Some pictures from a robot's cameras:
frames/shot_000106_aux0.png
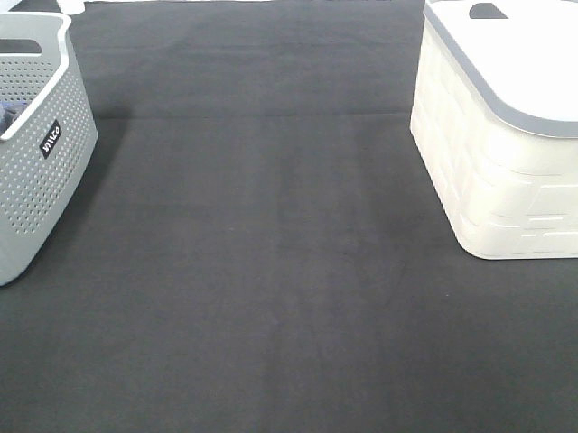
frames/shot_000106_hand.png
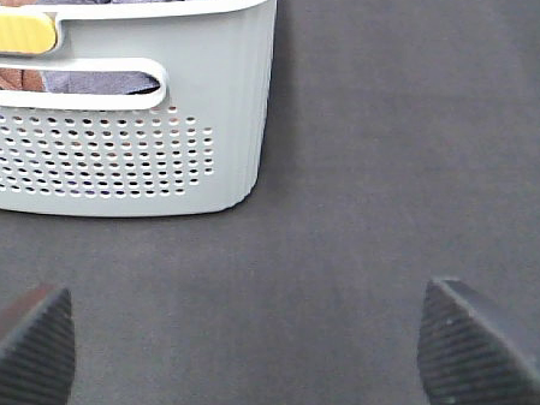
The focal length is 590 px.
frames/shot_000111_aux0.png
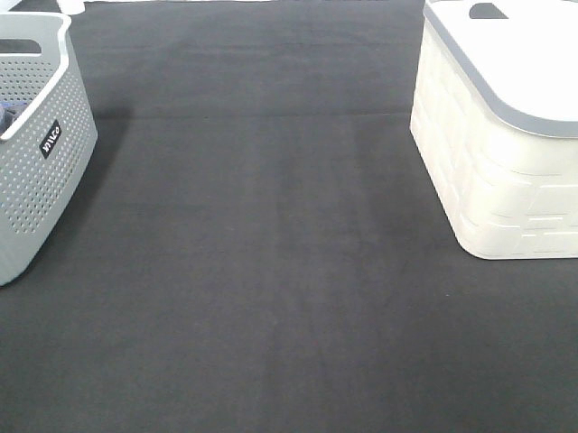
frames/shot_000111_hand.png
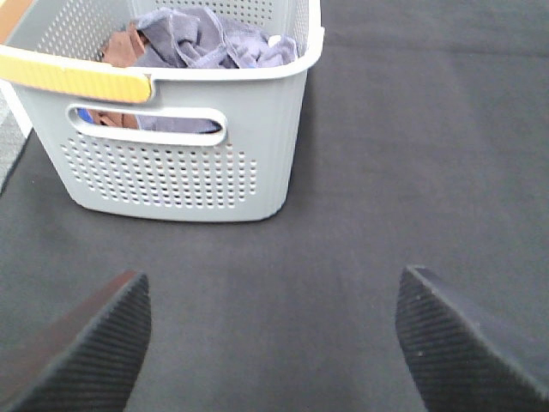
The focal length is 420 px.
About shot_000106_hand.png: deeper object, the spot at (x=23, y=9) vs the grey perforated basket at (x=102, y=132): the grey perforated basket at (x=102, y=132)
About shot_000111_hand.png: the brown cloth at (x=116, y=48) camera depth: 20.3 in
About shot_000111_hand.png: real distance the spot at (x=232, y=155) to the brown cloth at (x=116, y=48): 10.3 in
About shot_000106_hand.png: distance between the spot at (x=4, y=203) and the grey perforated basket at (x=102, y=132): 4.7 in
